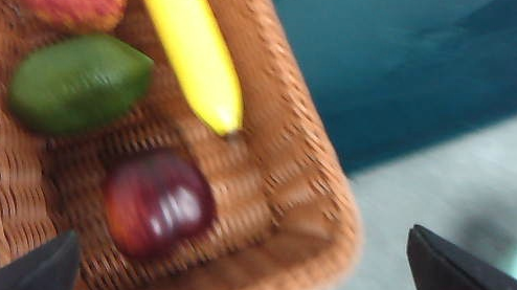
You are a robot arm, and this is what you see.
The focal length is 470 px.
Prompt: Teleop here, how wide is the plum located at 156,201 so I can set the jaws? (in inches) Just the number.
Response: 2.3

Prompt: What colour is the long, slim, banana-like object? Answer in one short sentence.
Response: It is bright yellow.

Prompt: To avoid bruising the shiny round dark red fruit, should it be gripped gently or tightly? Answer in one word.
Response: Gently

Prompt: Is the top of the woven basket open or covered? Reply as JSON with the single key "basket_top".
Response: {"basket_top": "open"}

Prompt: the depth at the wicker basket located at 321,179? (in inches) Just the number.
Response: 11.2

